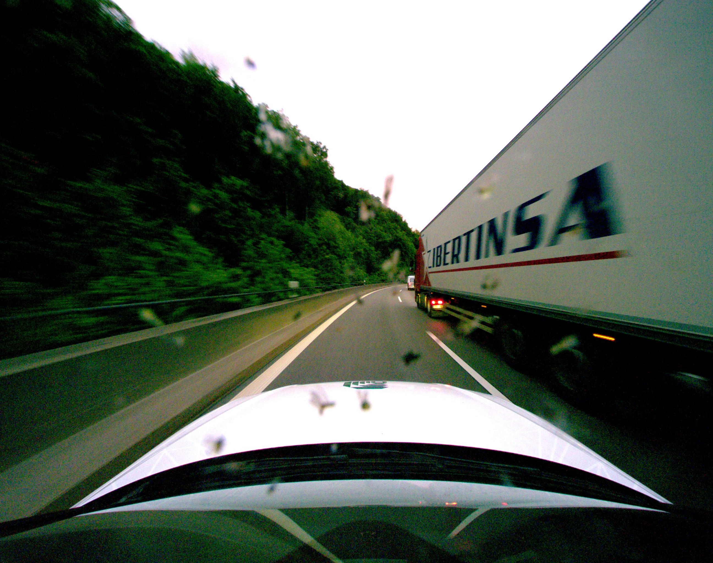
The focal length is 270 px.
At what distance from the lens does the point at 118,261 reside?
91.9 feet

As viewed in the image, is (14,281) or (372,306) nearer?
(372,306)

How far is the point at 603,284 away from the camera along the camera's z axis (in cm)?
273

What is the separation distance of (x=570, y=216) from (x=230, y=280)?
2557cm

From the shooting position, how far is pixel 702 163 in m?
1.89

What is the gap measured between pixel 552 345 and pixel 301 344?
4.86 metres

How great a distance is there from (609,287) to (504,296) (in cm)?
215

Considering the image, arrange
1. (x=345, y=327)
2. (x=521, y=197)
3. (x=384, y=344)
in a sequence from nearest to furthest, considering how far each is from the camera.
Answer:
(x=521, y=197)
(x=384, y=344)
(x=345, y=327)

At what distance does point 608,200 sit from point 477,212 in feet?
11.2

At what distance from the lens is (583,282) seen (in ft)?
9.84

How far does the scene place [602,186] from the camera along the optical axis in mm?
2709

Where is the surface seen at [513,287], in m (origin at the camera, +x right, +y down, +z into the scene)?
(2.57, 0.14, 4.51)

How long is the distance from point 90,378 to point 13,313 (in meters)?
28.3

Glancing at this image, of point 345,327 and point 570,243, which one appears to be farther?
point 345,327

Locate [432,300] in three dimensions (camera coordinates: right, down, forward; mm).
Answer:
(2910, 831, 10953)

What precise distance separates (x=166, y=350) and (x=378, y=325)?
6318 mm

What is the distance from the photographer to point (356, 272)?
6305 centimetres

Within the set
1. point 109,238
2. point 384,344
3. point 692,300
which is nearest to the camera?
point 692,300

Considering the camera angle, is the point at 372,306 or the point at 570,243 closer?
the point at 570,243

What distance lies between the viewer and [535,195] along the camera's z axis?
3.81 meters

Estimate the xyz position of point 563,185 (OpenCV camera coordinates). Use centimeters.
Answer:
(248, -114, 327)

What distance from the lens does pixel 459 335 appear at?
7497 millimetres

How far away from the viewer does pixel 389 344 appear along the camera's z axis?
6379 mm
